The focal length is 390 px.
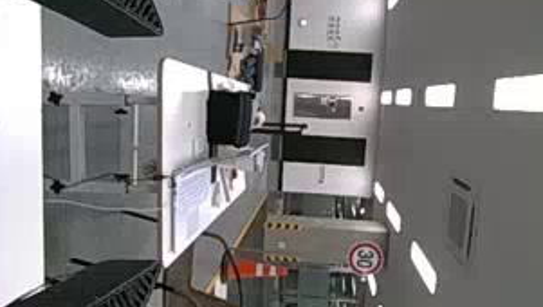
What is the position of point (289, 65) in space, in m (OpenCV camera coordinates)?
(0.413, -1.917, 8.521)

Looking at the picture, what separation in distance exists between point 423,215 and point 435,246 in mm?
638

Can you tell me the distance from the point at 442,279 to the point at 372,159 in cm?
444.7

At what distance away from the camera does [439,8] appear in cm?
506.2

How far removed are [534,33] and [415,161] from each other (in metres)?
3.252

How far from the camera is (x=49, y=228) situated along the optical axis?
1.821 m

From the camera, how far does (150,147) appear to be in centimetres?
245.4

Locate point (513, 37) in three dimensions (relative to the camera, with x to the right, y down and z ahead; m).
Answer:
(2.021, -0.975, 3.066)

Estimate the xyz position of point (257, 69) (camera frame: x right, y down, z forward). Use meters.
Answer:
(-0.179, -1.119, 5.226)

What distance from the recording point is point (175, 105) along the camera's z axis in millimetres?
1174

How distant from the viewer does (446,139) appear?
177.48 inches

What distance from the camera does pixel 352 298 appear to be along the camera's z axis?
8.811 meters

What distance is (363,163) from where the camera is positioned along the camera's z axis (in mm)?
8649

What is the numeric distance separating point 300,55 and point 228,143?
7.401 meters

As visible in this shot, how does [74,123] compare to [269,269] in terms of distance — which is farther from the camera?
[269,269]

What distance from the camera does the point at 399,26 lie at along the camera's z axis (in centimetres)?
741.1

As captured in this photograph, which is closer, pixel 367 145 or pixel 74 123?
pixel 74 123

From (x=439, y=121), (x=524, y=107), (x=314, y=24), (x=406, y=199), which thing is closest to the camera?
(x=524, y=107)

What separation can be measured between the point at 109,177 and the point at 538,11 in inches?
122.05

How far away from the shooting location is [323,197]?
874.5cm

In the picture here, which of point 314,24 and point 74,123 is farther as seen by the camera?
point 314,24

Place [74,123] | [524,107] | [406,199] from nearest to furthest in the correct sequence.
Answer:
[74,123], [524,107], [406,199]

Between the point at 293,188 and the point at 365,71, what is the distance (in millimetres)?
3062
